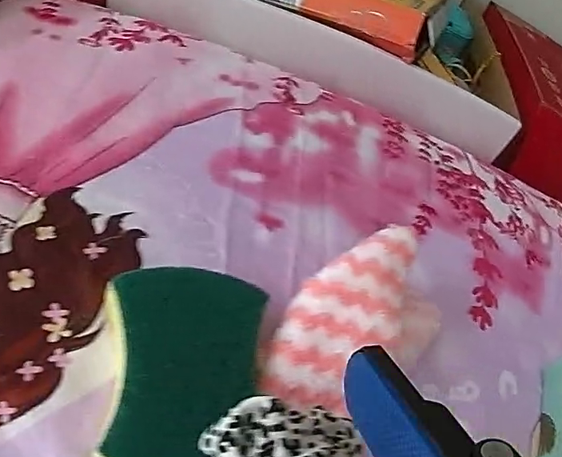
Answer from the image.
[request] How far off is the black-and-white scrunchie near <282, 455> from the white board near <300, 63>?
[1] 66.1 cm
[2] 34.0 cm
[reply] [2]
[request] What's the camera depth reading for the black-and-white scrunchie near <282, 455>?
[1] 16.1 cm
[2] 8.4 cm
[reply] [1]
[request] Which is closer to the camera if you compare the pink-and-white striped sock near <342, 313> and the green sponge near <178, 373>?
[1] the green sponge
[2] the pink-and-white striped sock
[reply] [1]
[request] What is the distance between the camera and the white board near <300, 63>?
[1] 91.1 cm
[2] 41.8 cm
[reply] [2]
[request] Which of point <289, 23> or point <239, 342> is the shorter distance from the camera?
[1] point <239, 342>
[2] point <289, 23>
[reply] [1]
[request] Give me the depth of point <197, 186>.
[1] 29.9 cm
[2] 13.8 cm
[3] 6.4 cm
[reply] [1]
